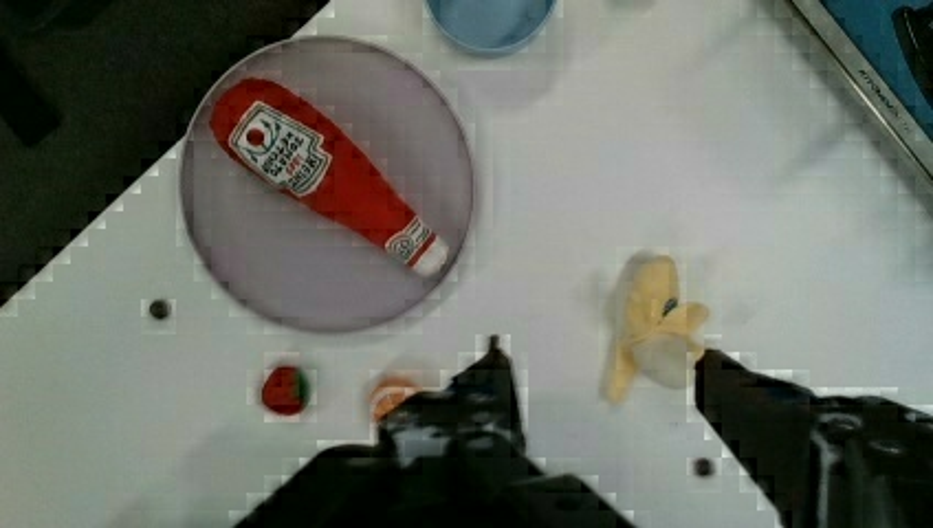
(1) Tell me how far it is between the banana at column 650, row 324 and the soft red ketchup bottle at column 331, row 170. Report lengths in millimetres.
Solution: Around 301 millimetres
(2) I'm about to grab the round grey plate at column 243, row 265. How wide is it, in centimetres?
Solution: Around 24.9 centimetres
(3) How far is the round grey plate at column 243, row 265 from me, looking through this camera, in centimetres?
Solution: Around 58.3 centimetres
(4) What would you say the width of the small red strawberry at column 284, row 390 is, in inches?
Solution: Around 1.6 inches
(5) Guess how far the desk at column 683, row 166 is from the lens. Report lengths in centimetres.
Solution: Around 60.4 centimetres
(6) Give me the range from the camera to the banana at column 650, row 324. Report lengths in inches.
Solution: Around 23.4 inches
